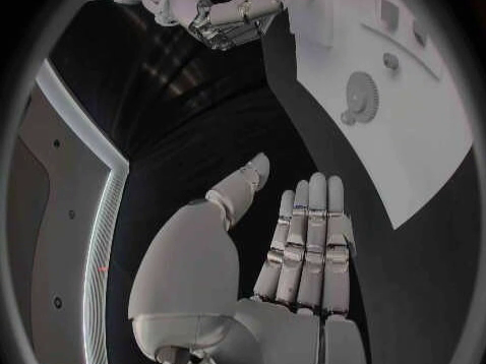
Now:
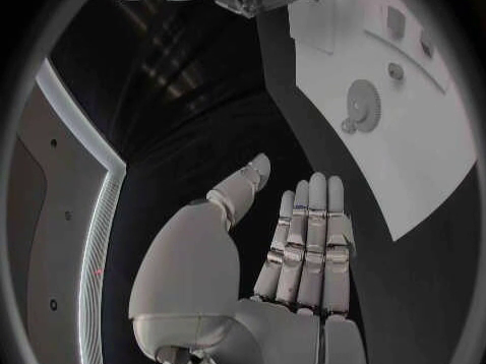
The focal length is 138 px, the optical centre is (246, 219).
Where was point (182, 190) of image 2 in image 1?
[185, 187]
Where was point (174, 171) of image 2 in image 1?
[177, 168]
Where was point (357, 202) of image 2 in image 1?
[358, 193]
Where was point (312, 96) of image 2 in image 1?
[312, 89]
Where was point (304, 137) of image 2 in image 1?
[305, 131]
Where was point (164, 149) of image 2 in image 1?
[166, 147]
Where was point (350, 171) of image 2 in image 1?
[350, 162]
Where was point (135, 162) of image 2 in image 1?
[138, 160]
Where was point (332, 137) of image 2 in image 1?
[333, 129]
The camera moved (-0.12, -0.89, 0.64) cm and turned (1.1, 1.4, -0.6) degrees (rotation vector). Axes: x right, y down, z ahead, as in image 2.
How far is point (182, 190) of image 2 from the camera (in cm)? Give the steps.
Match in image 1: (185, 187)
Lens distortion: too large to triangulate
Depth ≈ 104.4 cm
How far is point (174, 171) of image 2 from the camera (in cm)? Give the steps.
Match in image 1: (177, 168)
Lens distortion: too large to triangulate
Depth ≈ 114.1 cm
